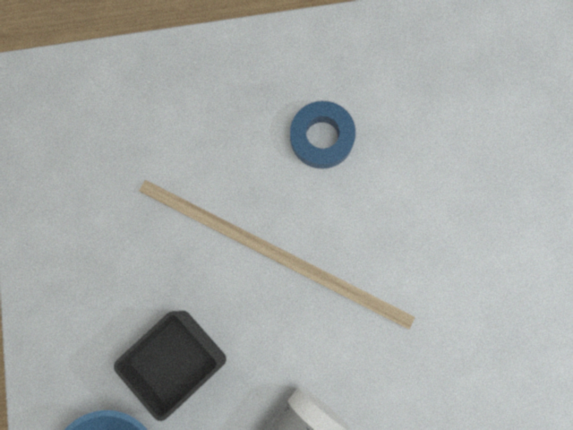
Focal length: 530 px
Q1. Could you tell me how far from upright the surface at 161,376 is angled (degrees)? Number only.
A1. 90

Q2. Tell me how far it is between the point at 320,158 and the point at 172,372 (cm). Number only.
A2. 24

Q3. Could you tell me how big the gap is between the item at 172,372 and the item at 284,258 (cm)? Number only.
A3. 8

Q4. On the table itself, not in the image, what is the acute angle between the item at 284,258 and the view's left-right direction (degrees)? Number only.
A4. 27

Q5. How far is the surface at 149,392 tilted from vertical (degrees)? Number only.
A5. 1

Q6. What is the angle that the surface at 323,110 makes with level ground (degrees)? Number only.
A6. 0

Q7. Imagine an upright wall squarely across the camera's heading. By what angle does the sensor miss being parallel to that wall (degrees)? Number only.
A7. 81

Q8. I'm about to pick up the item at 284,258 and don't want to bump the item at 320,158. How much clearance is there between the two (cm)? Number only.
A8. 8

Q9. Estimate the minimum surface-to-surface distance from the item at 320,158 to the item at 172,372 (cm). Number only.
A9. 18

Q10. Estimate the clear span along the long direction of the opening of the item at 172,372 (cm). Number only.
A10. 7

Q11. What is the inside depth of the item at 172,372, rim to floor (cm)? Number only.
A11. 4

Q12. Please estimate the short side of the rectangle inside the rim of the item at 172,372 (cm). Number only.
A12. 6

